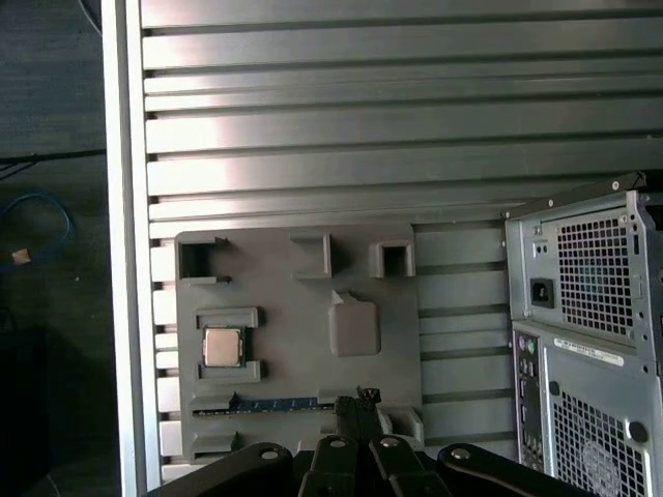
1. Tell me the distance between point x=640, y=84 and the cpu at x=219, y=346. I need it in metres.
0.469 metres
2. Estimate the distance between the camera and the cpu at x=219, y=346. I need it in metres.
0.357 metres
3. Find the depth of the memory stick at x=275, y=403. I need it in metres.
0.362 metres
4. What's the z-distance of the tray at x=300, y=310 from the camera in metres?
0.374 metres
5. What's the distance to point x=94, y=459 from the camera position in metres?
1.203 metres
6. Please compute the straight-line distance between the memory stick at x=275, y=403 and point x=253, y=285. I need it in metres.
0.106 metres
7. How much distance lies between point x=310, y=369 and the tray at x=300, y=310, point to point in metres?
0.054 metres
